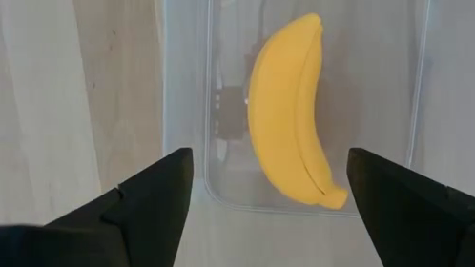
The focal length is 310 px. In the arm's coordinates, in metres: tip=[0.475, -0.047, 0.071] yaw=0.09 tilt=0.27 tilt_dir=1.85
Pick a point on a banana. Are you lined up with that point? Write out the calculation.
Banana: at (290, 154)
Where the gripper would land: (271, 148)
Offset right in the picture ≈ 0.009 m
Offset up in the picture ≈ -0.003 m
Picture right, in the arm's axes = (cos(yaw), sin(yaw)) = (cos(0.09), sin(0.09)) = (0.996, 0.090)
Picture up, in the arm's axes = (-sin(yaw), cos(yaw)) = (-0.090, 0.996)
Move = offset right × picture right + offset up × picture up = 0.009 × (0.996, 0.090) + (-0.003) × (-0.090, 0.996) = (0.009, -0.002) m
Target = tip + move = (0.475, -0.047) + (0.009, -0.002) = (0.484, -0.049) m
Length of the move = √(0.009² + (-0.002)²) = 0.009 m
Lined up (within 0.02 m)? 0.009 < 0.02, so yes
